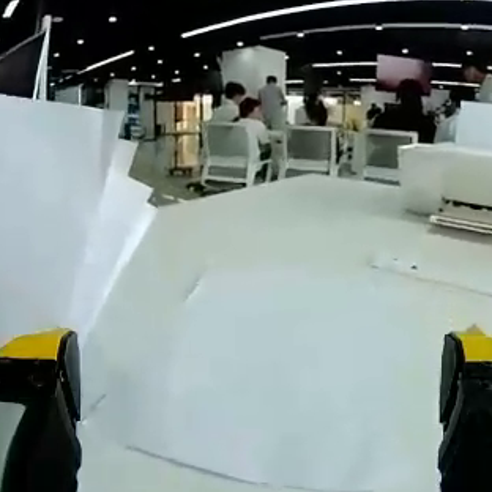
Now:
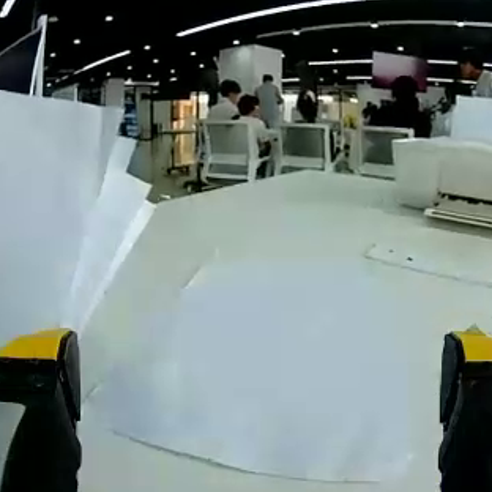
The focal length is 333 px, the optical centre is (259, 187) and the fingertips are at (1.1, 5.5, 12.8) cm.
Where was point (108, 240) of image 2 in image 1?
[110, 245]
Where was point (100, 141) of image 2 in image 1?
[101, 145]
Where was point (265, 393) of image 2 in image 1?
[268, 403]
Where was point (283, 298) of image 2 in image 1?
[288, 307]
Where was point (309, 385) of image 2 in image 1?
[313, 395]
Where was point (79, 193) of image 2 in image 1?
[80, 198]
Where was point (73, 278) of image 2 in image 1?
[75, 284]
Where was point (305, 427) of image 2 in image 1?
[307, 438]
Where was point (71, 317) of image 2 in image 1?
[73, 322]
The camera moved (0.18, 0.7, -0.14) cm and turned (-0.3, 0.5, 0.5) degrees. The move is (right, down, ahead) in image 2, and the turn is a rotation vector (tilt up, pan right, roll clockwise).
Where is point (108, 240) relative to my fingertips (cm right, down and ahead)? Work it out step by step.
In image 1: (110, 245)
Lens distortion: too large to triangulate
Depth ≈ 18.6 cm
Right of the camera ≈ -9.2 cm
Down from the camera ≈ 3.2 cm
From the fingertips = (right, down, depth) - fingertips = (-9.2, 3.2, 18.6) - (1.1, 5.5, 12.8) = (-10.3, -2.3, 5.8) cm
Would closing now pinch that exact spot? no
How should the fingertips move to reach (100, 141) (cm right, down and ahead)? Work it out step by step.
In image 1: (101, 145)
Lens distortion: too large to triangulate
Depth ≈ 19.8 cm
Right of the camera ≈ -10.4 cm
Down from the camera ≈ -3.0 cm
From the fingertips = (right, down, depth) - fingertips = (-10.4, -3.0, 19.8) - (1.1, 5.5, 12.8) = (-11.5, -8.5, 7.0) cm
Would closing now pinch that exact spot? no
